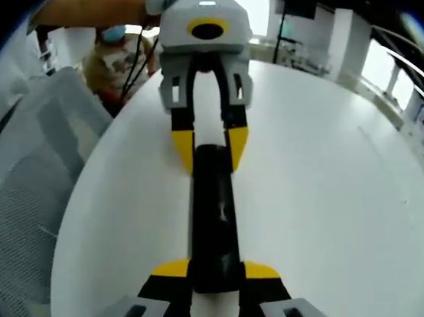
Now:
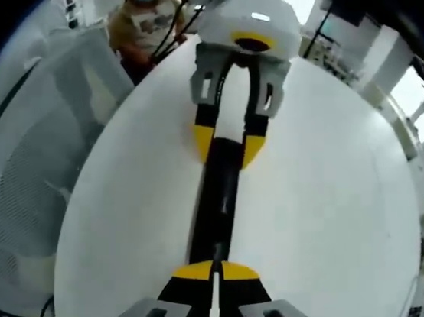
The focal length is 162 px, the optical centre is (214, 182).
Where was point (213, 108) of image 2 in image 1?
[186, 110]
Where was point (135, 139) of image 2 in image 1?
[119, 166]
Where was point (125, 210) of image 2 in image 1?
[115, 238]
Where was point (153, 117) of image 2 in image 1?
[134, 142]
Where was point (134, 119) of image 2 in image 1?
[115, 148]
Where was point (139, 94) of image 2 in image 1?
[118, 123]
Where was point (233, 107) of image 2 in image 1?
[211, 118]
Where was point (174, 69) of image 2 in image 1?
[149, 97]
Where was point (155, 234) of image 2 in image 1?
[151, 258]
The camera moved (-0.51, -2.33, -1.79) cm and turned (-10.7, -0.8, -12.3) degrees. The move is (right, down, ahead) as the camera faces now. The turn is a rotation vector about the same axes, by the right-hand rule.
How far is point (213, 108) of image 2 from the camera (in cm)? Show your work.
Match in image 1: (186, 110)
Lens distortion: too large to triangulate
Depth by eye ≈ 14.8 cm
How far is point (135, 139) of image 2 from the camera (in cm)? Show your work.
Match in image 1: (119, 166)
Lens distortion: too large to triangulate
Depth by eye ≈ 19.8 cm
